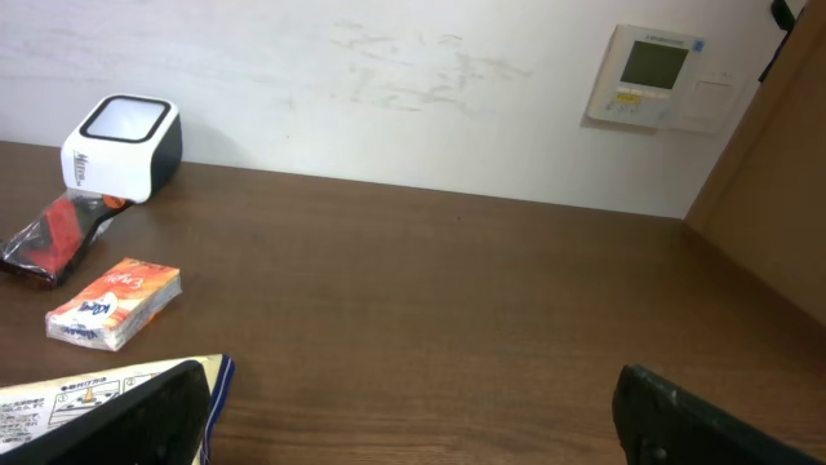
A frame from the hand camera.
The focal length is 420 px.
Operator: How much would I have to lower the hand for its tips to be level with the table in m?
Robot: About 0.172 m
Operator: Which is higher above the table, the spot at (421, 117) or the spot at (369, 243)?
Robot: The spot at (421, 117)
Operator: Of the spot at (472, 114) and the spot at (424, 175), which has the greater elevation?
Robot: The spot at (472, 114)
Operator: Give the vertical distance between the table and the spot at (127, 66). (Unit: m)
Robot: About 0.119 m
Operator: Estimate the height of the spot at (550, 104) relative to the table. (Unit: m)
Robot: About 0.151 m
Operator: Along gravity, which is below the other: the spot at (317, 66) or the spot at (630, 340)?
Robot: The spot at (630, 340)
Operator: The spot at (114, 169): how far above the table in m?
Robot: About 0.041 m
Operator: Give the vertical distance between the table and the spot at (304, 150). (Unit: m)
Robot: About 0.037 m
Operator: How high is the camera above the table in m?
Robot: About 0.247 m
